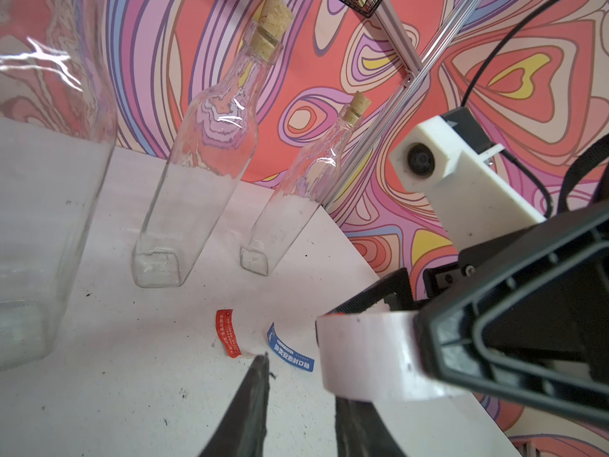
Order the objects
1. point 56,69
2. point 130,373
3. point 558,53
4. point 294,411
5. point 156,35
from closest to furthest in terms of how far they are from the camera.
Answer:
point 56,69, point 130,373, point 294,411, point 156,35, point 558,53

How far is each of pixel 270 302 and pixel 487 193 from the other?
11.84 inches

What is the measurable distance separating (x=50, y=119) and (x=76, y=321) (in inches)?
7.28

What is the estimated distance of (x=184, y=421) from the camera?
21.4 cm

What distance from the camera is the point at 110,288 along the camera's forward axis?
0.831 ft

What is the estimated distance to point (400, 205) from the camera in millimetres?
747

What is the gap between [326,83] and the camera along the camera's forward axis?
0.621 meters

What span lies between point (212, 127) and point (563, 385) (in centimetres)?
23.0

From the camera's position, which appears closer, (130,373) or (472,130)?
(472,130)

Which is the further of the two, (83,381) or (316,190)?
(316,190)

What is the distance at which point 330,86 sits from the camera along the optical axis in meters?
0.634

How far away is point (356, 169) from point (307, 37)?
413mm

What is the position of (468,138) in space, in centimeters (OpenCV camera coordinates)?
(9.4, -4.8, 14.8)

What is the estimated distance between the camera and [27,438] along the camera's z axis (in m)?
0.159

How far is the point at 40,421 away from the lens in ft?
0.549

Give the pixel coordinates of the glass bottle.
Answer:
[204, 158]

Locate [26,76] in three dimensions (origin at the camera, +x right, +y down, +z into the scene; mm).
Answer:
(-109, -56, 97)

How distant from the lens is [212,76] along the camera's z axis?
1.562 feet
